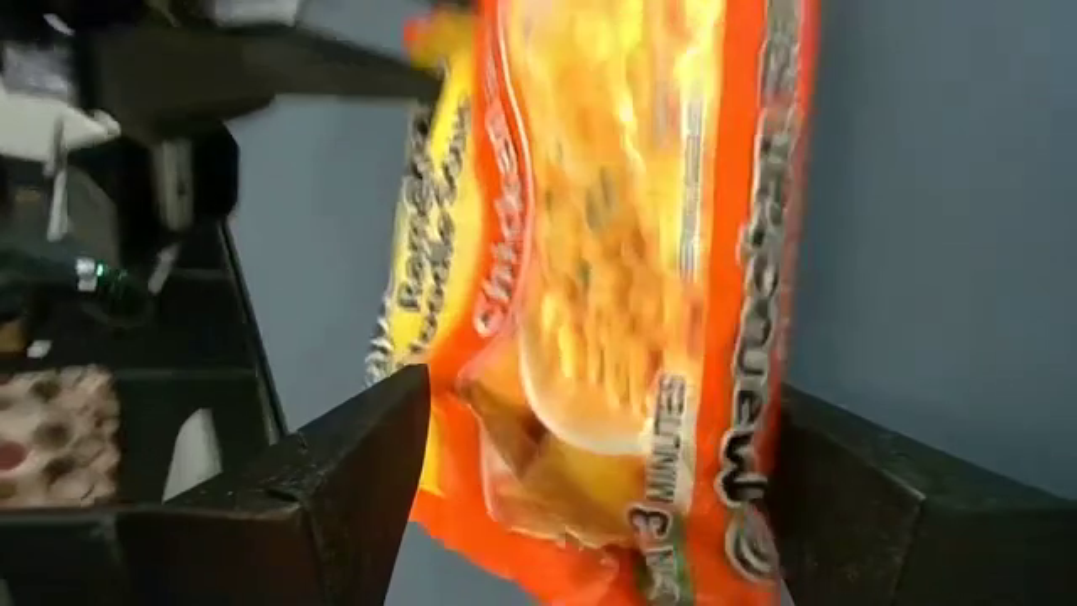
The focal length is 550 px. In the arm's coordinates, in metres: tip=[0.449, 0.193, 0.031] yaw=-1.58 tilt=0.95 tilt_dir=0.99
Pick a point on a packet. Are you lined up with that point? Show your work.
Packet: at (623, 303)
Spot straight below the gripper: (587, 392)
Error right in the image ≈ 0.021 m
Error up in the image ≈ 0.015 m
Image right, in the arm's axes = (cos(yaw), sin(yaw)) = (cos(-1.58), sin(-1.58)) = (-0.009, -1.000)
Image up, in the arm's axes = (-sin(yaw), cos(yaw)) = (1.000, -0.009)
Move = error right × image right + error up × image up = 0.021 × (-0.009, -1.000) + 0.015 × (1.000, -0.009) = (0.015, -0.021) m
Goal = tip + move = (0.449, 0.193) + (0.015, -0.021) = (0.464, 0.172) m
Distance to move = √(0.015² + (-0.021)²) = 0.026 m
Lined up (within 0.02 m)? 0.026 ≥ 0.02, so no
